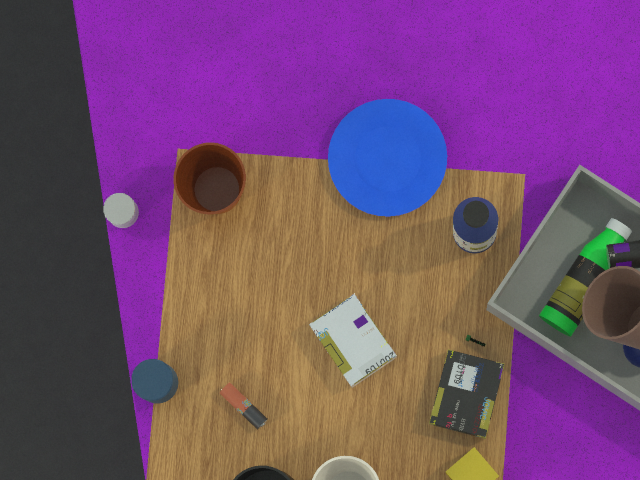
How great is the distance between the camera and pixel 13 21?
3.61 meters

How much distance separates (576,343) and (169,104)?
584mm

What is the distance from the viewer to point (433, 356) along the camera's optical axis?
2674mm

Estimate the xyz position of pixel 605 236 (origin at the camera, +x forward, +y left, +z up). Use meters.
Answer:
(2.642, -0.344, 0.004)

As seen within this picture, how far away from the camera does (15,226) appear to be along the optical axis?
11.692ft

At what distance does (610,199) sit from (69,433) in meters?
1.18

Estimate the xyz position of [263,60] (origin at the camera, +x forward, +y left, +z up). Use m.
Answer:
(2.738, 0.070, 0.224)

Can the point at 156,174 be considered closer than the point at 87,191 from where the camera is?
Yes

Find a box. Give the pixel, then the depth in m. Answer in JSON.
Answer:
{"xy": [353, 340], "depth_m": 2.654}

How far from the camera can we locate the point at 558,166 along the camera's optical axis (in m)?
2.70

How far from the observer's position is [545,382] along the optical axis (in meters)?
2.66

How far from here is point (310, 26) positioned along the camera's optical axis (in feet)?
8.99

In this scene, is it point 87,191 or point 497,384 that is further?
point 87,191

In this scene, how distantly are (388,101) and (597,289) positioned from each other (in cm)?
35.6

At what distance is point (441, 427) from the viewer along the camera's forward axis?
2.66 metres

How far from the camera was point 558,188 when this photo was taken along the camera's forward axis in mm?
2694

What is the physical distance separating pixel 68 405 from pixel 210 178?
2.991ft

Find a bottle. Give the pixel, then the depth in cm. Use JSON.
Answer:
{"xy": [475, 225], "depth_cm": 254.0}
